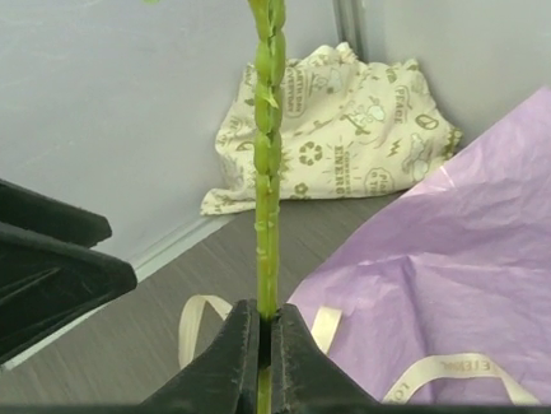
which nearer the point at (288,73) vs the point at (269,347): The point at (269,347).
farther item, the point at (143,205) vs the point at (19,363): The point at (143,205).
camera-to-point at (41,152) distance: 25 inches.
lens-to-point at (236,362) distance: 4 inches.
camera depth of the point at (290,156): 28 inches.
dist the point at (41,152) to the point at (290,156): 12 inches.
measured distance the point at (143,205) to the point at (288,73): 11 inches.
